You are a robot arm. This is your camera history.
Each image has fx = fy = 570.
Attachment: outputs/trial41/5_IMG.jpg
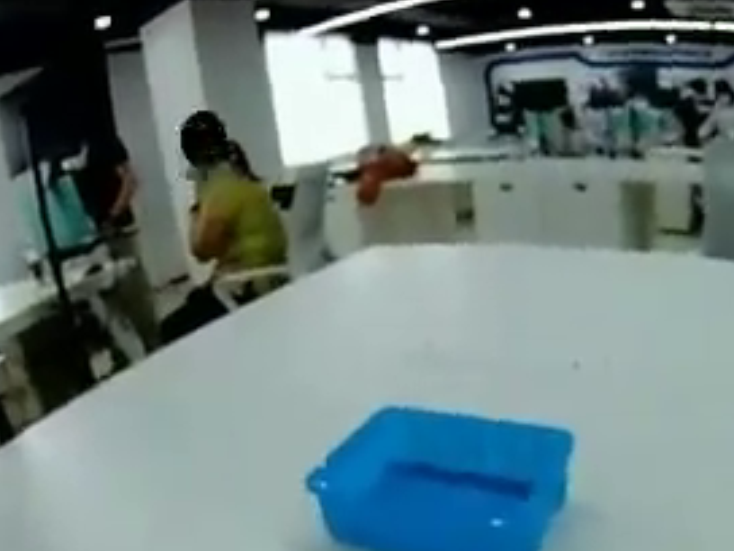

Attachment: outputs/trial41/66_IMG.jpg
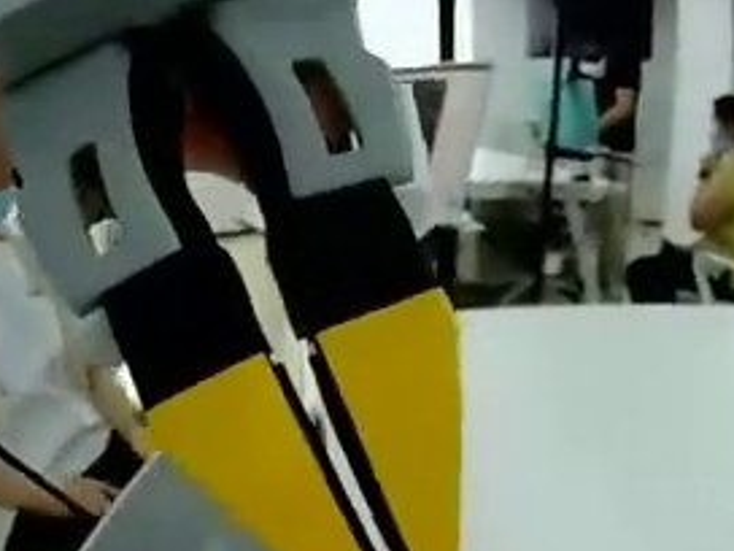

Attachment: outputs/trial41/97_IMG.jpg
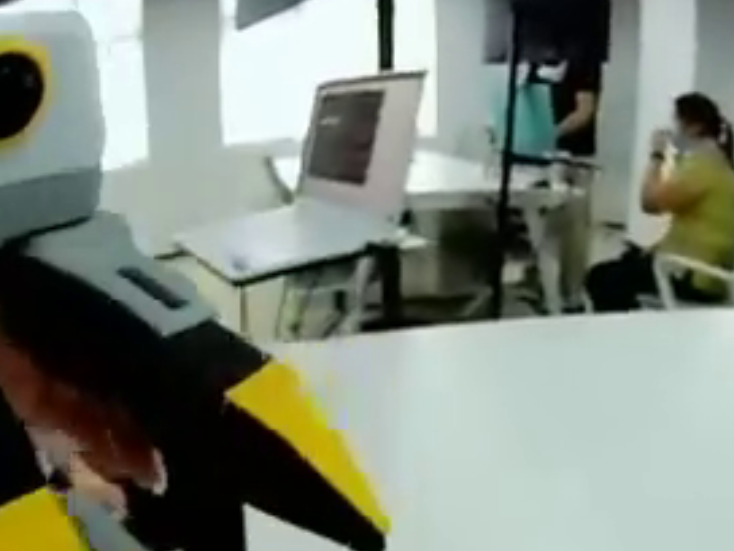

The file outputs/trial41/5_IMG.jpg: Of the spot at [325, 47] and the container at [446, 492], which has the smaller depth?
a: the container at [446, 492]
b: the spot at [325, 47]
a
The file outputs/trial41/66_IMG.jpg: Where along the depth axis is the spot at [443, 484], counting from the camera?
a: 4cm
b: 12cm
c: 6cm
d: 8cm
d
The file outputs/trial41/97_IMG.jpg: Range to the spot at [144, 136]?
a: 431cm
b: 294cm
a
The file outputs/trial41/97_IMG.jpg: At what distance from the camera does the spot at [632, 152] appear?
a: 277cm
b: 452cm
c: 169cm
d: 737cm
b
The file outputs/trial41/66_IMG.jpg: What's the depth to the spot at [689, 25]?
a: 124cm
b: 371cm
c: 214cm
b
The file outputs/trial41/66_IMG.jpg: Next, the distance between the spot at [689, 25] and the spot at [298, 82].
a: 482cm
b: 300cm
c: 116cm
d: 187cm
a
